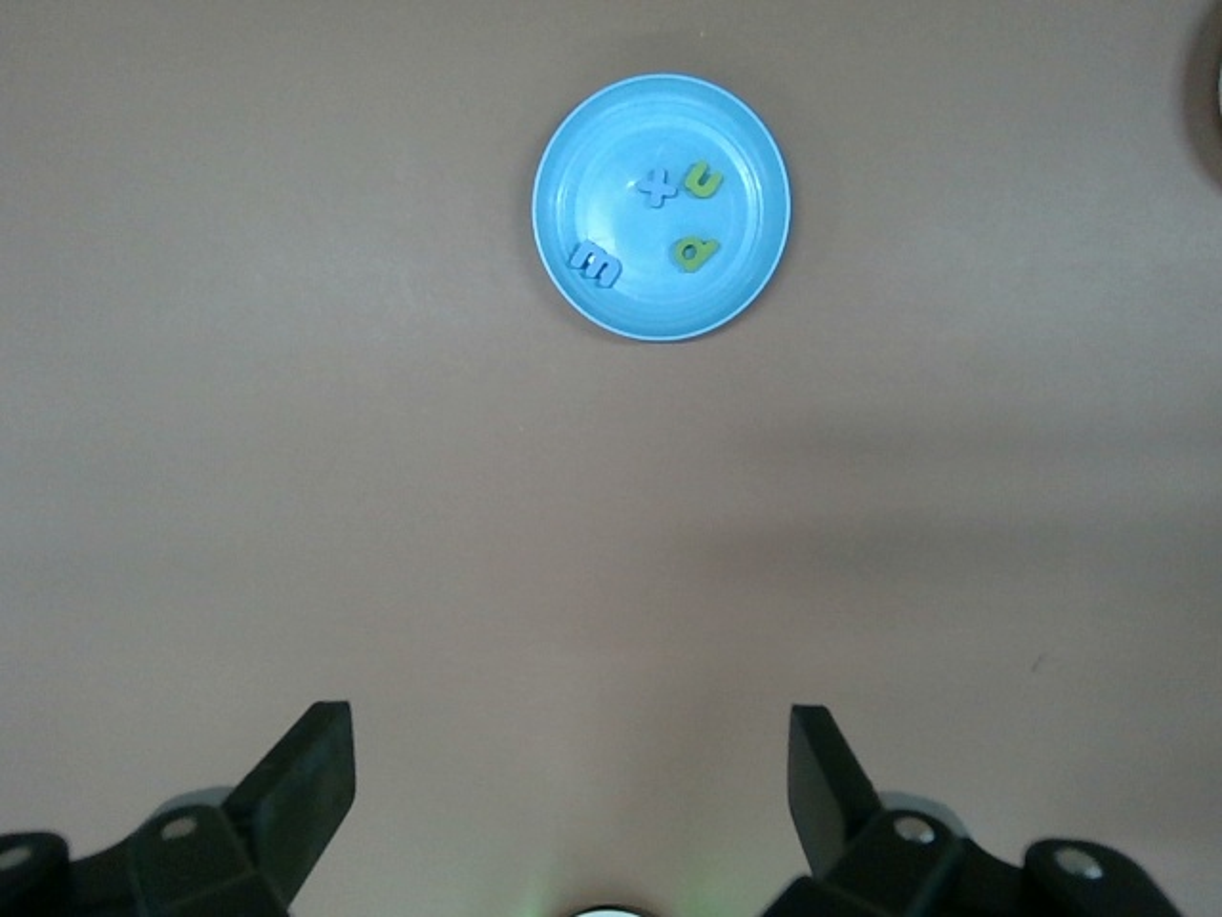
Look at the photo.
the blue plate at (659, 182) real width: 7.8 in
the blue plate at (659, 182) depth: 23.1 in
